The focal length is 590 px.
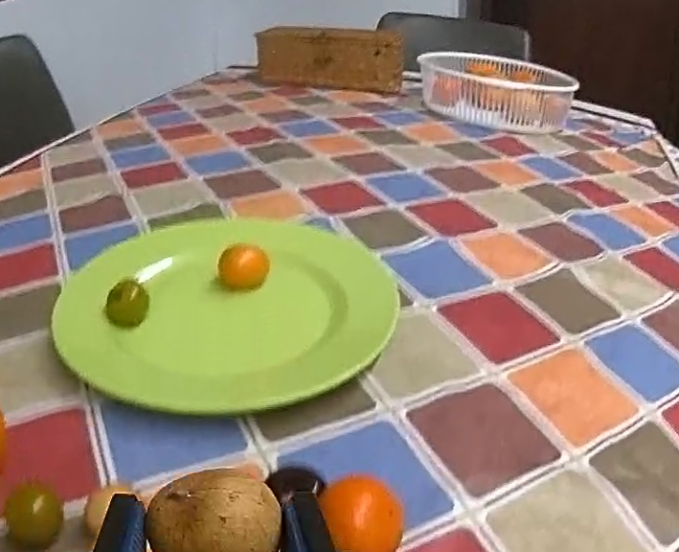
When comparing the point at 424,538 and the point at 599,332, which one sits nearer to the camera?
the point at 424,538

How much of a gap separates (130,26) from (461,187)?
1.38 metres

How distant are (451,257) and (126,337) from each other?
26.0cm

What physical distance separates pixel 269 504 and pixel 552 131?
867 millimetres

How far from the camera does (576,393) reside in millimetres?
336

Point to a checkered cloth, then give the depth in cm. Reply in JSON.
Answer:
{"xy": [633, 459], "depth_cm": 29.0}

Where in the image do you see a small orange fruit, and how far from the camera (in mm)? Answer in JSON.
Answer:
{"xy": [240, 266], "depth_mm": 393}

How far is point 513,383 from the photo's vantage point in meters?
0.34

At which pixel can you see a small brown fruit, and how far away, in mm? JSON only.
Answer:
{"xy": [212, 529], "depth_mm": 103}

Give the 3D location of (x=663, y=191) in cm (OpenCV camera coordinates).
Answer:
(42.8, -12.0, 68.6)

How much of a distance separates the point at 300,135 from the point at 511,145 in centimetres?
28.5

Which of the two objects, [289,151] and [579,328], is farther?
[289,151]

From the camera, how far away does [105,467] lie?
263 millimetres

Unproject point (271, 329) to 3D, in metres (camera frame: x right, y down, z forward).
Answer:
(-0.042, 0.033, 0.365)

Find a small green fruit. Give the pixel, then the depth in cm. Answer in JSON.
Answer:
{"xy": [125, 304], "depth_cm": 34.8}

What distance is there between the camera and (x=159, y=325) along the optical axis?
0.36 m

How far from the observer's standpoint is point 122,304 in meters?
0.35

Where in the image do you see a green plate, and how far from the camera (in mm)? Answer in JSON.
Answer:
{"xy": [302, 353], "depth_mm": 344}

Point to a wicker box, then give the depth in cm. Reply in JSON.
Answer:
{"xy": [330, 57], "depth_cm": 98.8}

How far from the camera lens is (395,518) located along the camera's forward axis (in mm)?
219

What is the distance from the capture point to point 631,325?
40.7 centimetres

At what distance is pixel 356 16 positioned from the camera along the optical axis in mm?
1935

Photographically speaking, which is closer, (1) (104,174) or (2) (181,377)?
(2) (181,377)
